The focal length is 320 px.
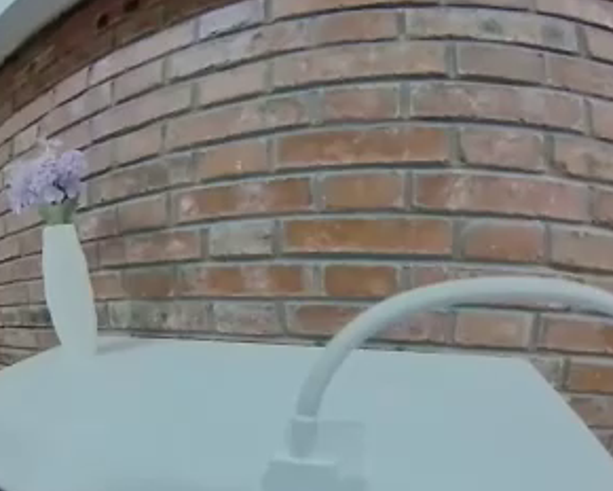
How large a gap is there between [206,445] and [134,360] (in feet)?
0.90

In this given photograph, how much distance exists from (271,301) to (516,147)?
15.77 inches

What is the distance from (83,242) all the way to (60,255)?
16.1 cm

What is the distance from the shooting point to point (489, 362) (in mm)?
366

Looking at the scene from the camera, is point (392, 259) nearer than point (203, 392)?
No

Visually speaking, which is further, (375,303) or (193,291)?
(193,291)

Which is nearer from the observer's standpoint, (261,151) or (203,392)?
(203,392)

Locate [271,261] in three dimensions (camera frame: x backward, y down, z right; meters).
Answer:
(-0.476, 0.022, -0.051)

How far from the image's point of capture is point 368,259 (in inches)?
17.25

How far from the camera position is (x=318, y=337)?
18.03 inches

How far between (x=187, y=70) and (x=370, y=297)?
1.520 feet

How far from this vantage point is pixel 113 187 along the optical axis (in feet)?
1.83

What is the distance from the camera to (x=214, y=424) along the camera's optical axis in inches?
10.04

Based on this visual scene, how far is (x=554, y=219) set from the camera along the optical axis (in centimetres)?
37.4

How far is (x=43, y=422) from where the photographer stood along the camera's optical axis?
0.25m

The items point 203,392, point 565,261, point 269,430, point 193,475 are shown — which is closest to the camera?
point 193,475

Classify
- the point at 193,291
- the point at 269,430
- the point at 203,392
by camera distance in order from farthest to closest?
the point at 193,291 → the point at 203,392 → the point at 269,430

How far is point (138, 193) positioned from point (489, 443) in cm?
61.1

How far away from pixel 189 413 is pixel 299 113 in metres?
0.41

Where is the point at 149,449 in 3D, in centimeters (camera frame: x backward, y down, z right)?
(-21.4, 16.3, -13.8)

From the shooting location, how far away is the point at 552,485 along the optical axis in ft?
0.46

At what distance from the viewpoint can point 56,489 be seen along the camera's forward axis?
0.508 feet

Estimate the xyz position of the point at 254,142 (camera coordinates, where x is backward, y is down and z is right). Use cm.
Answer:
(-48.3, -15.1, -7.4)
